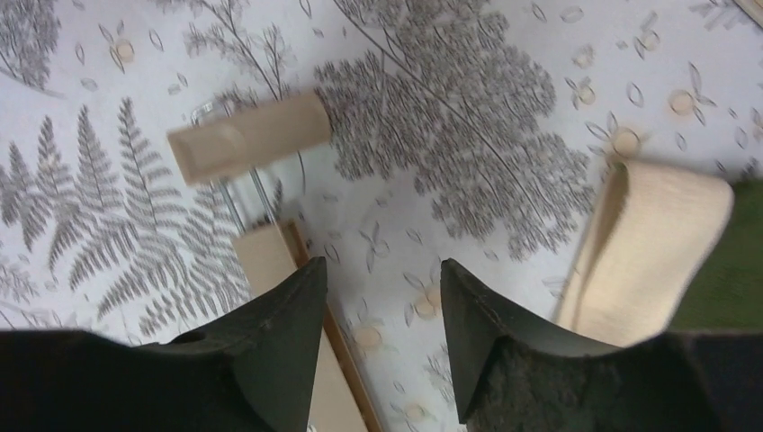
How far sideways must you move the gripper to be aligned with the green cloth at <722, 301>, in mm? 134mm right
